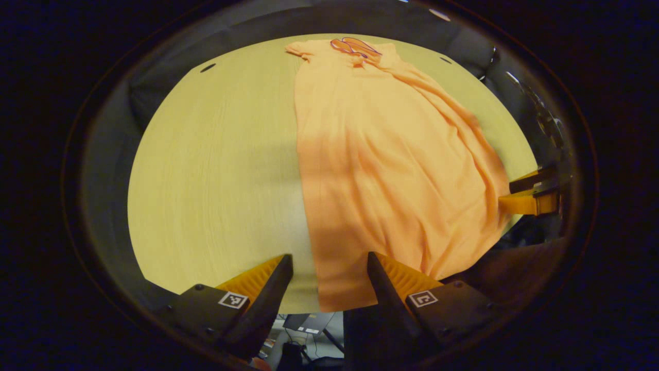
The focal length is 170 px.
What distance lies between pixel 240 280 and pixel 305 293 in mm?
66

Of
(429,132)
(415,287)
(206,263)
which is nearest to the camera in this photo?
(415,287)

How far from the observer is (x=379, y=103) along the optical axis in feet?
0.58

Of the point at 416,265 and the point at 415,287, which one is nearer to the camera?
the point at 415,287

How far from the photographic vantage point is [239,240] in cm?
12.5

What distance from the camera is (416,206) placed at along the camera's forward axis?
14.3 cm

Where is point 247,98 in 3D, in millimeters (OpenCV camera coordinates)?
(-108, -136, 166)

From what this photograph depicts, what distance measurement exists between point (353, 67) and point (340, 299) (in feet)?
1.18

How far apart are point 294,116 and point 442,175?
0.596 ft

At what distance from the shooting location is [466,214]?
0.14 meters

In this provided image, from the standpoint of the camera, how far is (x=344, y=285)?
0.412ft

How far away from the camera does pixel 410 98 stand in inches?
7.35

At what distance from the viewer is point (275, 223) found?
0.13 metres

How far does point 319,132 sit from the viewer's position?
0.16m

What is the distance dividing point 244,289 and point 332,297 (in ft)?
0.28

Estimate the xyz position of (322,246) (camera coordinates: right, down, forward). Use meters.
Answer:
(-0.006, 0.055, 0.132)

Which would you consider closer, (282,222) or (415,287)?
(415,287)

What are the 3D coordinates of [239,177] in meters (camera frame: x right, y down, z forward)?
(-0.086, -0.013, 0.139)

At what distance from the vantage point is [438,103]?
0.19 m

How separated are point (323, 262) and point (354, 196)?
0.233ft

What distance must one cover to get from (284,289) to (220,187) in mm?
121

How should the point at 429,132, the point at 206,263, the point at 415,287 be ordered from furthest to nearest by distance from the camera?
the point at 429,132 → the point at 206,263 → the point at 415,287

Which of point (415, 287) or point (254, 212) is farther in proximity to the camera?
point (254, 212)
